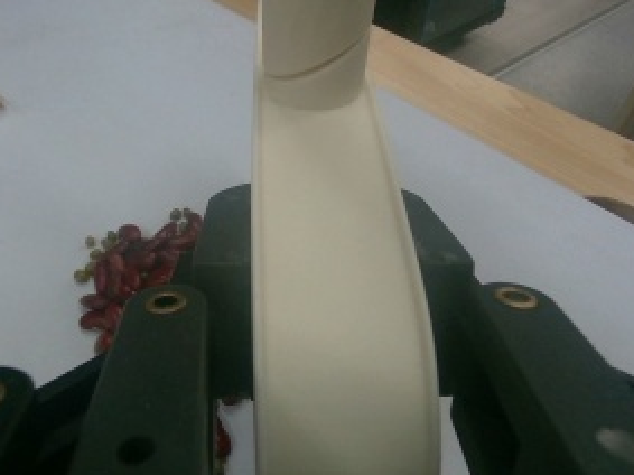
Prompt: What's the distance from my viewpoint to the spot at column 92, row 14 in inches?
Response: approximately 13.9 in

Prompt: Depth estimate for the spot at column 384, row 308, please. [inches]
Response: approximately 2.7 in

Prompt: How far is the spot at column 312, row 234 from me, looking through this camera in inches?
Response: approximately 2.9 in

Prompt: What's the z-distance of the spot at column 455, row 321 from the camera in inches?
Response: approximately 3.2 in

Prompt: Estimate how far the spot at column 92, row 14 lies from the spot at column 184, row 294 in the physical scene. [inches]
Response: approximately 14.2 in

